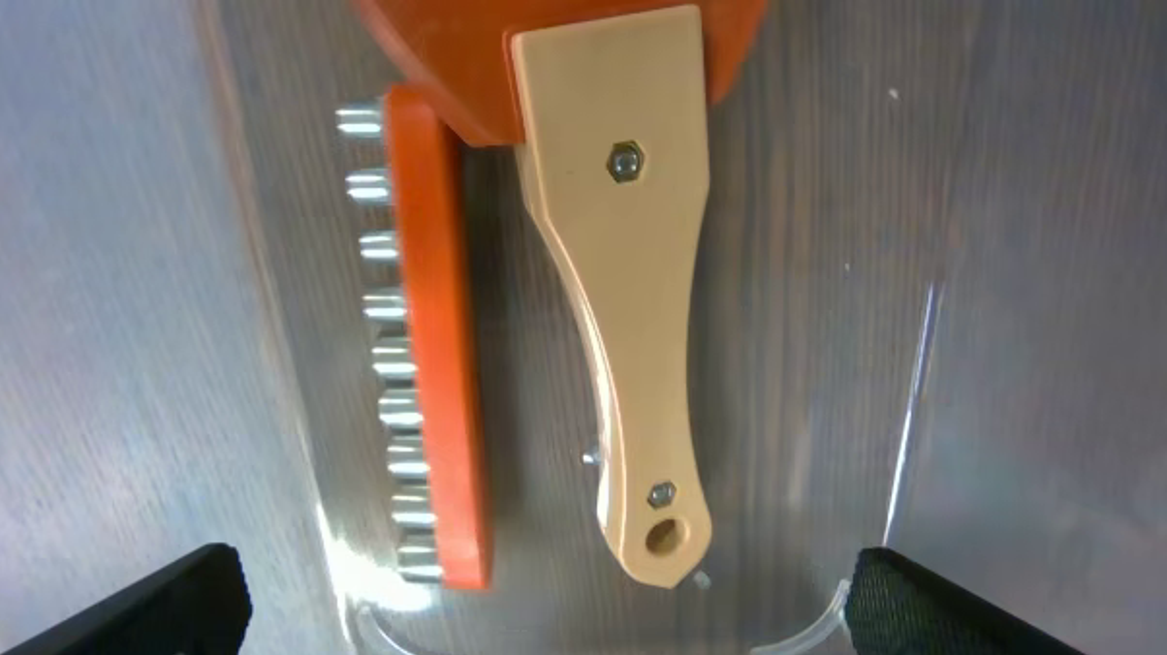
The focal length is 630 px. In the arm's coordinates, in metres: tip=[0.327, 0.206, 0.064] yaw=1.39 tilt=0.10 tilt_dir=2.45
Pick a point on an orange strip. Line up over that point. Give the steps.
Orange strip: at (423, 154)
Spot straight below the gripper: (527, 387)
Offset right in the picture ≈ -0.019 m
Offset up in the picture ≈ 0.060 m
Picture right, in the arm's axes = (cos(yaw), sin(yaw)) = (cos(1.39), sin(1.39)) = (0.180, 0.984)
Picture up, in the arm's axes = (-sin(yaw), cos(yaw)) = (-0.984, 0.180)
Move = offset right × picture right + offset up × picture up = -0.019 × (0.180, 0.984) + 0.060 × (-0.984, 0.180) = (-0.062, -0.008) m
New position = tip + move = (0.327, 0.206) + (-0.062, -0.008) = (0.265, 0.198) m
Length of the move = √((-0.062)² + (-0.008)²) = 0.063 m
Lined up before moving (within 0.02 m)? 0.063 ≥ 0.02, so no
